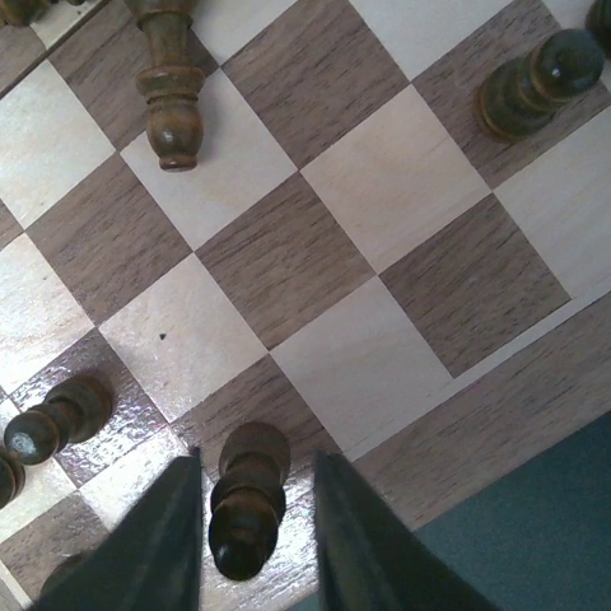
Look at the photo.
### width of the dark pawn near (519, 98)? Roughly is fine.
0.01m

